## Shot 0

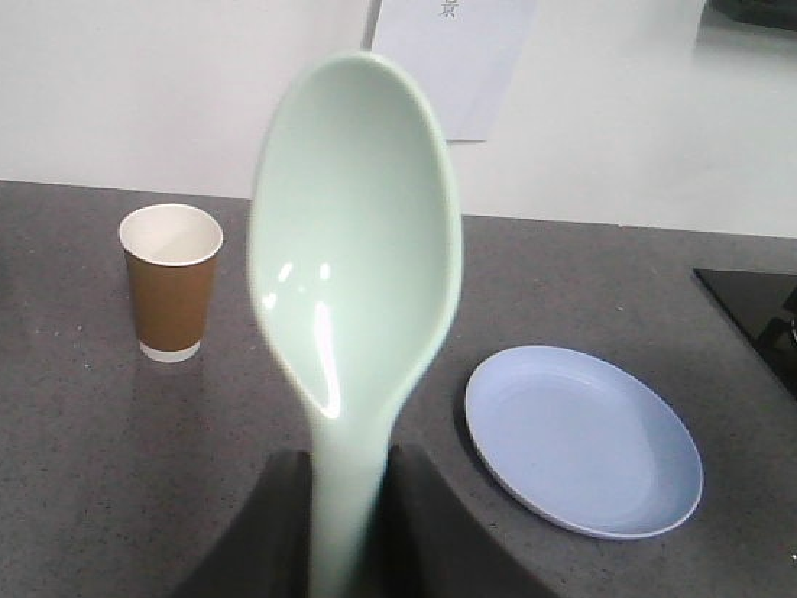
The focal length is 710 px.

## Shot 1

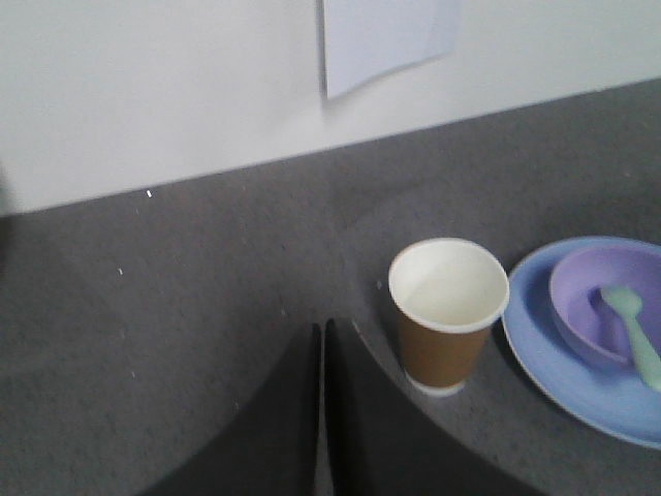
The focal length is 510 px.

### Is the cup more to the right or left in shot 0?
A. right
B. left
B

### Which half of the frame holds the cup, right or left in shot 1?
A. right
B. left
A

